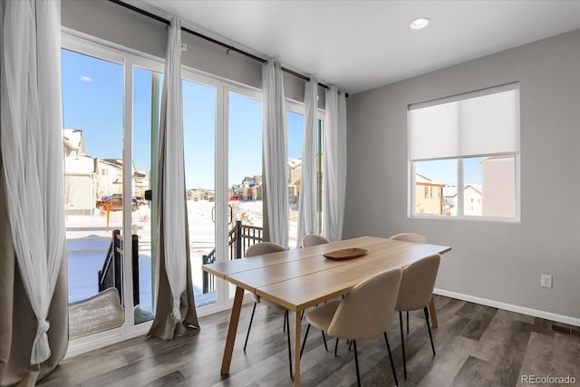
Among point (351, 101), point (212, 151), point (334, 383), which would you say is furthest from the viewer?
point (351, 101)

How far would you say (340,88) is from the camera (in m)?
4.29

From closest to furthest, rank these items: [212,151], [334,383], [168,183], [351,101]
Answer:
[334,383] → [168,183] → [212,151] → [351,101]

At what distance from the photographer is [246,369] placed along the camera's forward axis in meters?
2.04

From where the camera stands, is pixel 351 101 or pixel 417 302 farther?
pixel 351 101

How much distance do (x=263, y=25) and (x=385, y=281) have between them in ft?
7.97

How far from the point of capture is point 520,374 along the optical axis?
1986 mm

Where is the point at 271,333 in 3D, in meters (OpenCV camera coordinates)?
(-0.16, 1.23, 2.58)

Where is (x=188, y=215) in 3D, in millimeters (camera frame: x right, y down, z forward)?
(-955, 204, 2742)

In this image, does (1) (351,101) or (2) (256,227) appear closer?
(2) (256,227)

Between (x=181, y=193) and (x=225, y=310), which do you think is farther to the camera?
(x=225, y=310)

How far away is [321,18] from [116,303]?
120 inches

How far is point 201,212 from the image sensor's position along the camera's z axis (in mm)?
3023

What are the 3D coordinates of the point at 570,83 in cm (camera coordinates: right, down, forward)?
(268, -105, 280)

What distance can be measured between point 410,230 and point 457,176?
0.90m

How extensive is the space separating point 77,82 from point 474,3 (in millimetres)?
3232

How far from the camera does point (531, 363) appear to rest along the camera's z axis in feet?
6.95

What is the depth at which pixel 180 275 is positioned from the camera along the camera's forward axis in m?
2.58

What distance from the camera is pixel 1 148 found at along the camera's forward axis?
177cm

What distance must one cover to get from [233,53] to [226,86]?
1.15ft

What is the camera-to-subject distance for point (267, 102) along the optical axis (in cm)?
328

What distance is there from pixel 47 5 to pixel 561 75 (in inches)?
171

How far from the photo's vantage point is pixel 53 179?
1.97 m
